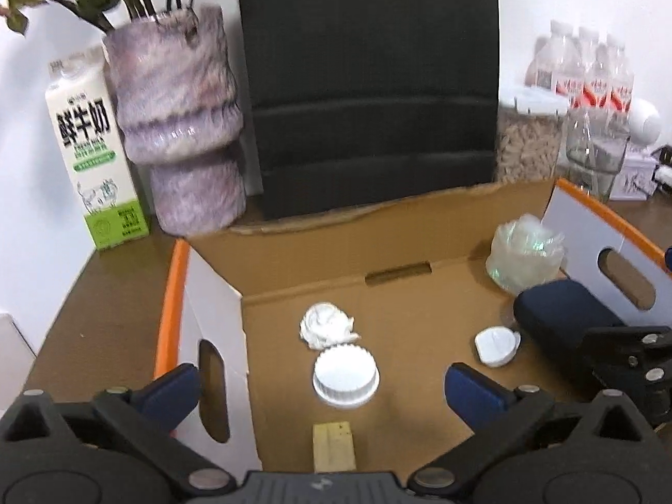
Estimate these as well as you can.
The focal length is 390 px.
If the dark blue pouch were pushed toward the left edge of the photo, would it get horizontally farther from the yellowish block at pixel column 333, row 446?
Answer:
no
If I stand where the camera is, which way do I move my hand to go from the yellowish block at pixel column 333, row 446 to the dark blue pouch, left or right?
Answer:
right
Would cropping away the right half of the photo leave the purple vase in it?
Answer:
yes
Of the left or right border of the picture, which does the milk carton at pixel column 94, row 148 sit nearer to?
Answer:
left
